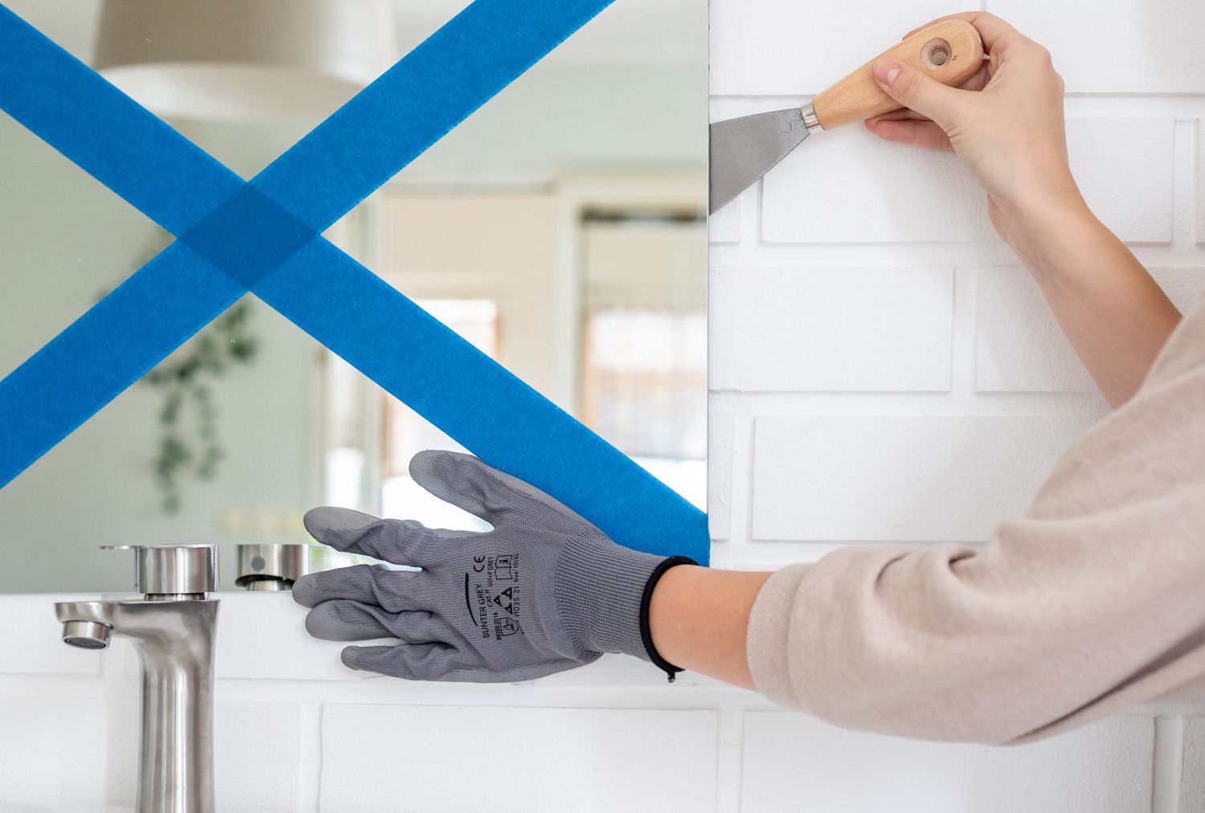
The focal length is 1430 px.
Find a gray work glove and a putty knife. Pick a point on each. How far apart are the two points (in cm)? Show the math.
Gray work glove: at (481, 586), depth ≈ 81.0 cm
Putty knife: at (833, 106), depth ≈ 83.2 cm
Gap across the image ≈ 34.3 cm
Depth gap = 83.2 - 81.0 = 2.2 cm
Distance = √(gap across the image² + depth gap²) = √(34.3² + 2.2²) = 34.4 cm
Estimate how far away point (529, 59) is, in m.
0.858
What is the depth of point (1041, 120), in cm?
79.9
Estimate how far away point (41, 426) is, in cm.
86.4
